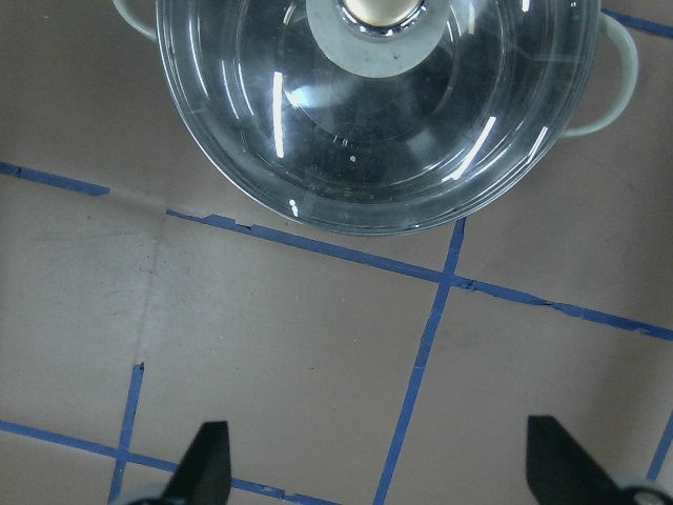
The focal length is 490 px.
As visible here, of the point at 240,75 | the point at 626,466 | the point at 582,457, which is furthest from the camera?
the point at 626,466

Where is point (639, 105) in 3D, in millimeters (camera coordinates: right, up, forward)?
(247, 120, 399)

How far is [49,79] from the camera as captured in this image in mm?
408

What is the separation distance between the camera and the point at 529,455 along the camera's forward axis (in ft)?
0.470

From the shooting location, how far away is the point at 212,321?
436 millimetres

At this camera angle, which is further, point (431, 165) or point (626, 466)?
point (626, 466)

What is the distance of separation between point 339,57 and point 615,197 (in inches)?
11.54

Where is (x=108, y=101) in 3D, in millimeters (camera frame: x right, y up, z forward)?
(-193, 127, 409)

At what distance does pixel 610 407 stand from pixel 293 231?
0.323 metres

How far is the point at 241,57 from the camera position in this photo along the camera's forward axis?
34.8 centimetres

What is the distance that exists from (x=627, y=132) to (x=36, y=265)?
1.702 ft

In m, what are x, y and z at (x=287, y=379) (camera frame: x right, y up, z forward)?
(-0.046, -0.114, 0.442)

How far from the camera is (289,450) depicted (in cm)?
45.2

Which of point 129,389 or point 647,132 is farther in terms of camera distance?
point 129,389

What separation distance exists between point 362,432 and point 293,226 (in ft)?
0.651

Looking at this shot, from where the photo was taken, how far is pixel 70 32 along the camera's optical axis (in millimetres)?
402

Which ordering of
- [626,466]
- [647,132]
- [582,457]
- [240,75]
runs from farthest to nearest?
[626,466] → [647,132] → [240,75] → [582,457]

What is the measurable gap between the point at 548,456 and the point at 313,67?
31.8cm

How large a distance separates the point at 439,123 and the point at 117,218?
281mm

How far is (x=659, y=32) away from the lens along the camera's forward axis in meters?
0.390

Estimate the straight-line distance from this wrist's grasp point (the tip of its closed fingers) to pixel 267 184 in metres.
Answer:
0.171

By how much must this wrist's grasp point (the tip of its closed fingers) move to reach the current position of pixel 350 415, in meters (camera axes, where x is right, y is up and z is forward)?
(-0.001, -0.090, 0.285)

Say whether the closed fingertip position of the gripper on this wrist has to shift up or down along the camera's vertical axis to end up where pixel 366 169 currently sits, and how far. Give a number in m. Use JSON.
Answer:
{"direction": "up", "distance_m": 0.120}

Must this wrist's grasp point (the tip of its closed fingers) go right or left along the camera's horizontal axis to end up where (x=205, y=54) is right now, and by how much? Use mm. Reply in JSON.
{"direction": "left", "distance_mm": 93}

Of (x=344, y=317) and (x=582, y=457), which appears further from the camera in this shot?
(x=344, y=317)

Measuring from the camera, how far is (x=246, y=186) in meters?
0.286

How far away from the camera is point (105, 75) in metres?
0.406
